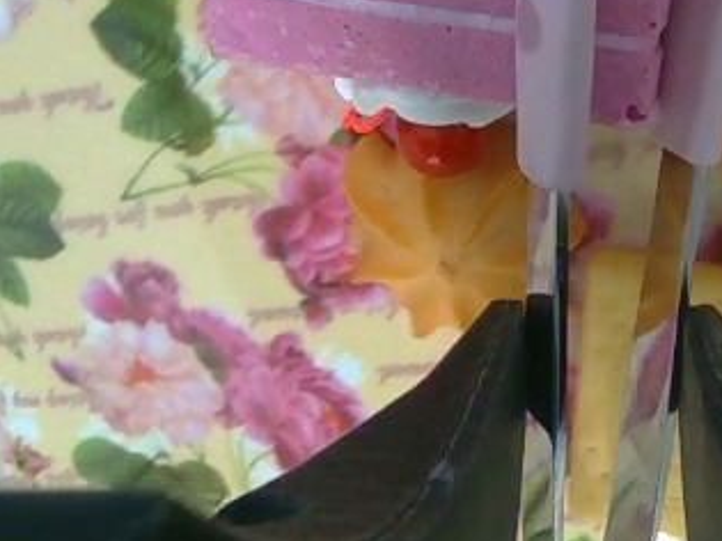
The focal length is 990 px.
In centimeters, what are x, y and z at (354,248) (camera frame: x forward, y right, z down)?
(18.6, 0.0, -0.4)

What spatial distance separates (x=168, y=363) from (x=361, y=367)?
42 millimetres

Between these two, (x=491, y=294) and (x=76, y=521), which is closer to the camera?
(x=76, y=521)

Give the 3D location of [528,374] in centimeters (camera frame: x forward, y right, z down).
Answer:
(13.0, 2.2, 1.4)

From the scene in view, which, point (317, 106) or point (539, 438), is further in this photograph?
point (317, 106)

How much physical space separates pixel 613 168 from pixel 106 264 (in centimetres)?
10.4

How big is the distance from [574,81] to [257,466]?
5.14 inches

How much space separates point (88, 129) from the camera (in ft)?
0.651

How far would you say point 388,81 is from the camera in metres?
0.132

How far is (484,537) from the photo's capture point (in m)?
0.094

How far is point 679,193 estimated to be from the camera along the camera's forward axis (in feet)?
0.420

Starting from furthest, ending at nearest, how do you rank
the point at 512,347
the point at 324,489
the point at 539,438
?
the point at 539,438 > the point at 512,347 > the point at 324,489

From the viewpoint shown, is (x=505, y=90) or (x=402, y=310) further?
(x=402, y=310)

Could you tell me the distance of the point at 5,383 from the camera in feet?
0.782

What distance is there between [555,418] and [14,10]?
122 mm

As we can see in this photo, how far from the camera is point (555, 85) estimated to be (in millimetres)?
116

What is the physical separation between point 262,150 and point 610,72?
0.265ft

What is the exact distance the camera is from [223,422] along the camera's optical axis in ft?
0.716

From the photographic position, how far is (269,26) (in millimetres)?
135

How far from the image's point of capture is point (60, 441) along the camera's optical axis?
0.786ft

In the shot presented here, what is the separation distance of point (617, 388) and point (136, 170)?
0.097m

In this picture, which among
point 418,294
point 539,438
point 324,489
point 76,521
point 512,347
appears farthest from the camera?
point 418,294

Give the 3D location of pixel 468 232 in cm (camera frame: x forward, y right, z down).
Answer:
(16.1, 1.8, -0.6)
